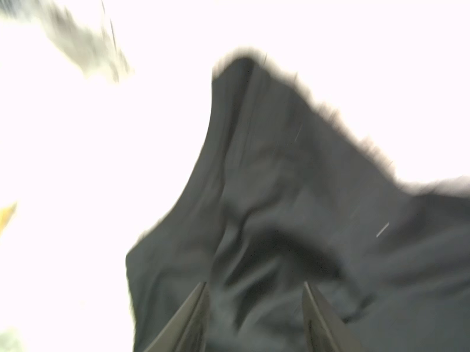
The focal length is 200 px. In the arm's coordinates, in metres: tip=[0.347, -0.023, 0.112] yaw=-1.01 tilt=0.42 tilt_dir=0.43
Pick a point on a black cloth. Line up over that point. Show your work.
Black cloth: pixel (287, 206)
Where the gripper would land: (247, 226)
Offset right in the picture ≈ 0.041 m
Offset up in the picture ≈ 0.019 m
Picture right, in the arm's axes = (cos(yaw), sin(yaw)) = (cos(-1.01), sin(-1.01)) = (0.532, -0.847)
Picture up, in the arm's axes = (-sin(yaw), cos(yaw)) = (0.847, 0.532)
Move = offset right · picture right + offset up · picture up = 0.041 · (0.532, -0.847) + 0.019 · (0.847, 0.532) = (0.038, -0.025) m
Target = tip + move = (0.347, -0.023) + (0.038, -0.025) = (0.385, -0.048) m
Length of the move = √(0.038² + (-0.025)²) = 0.045 m
Lined up before moving (within 0.02 m)? 0.045 ≥ 0.02, so no
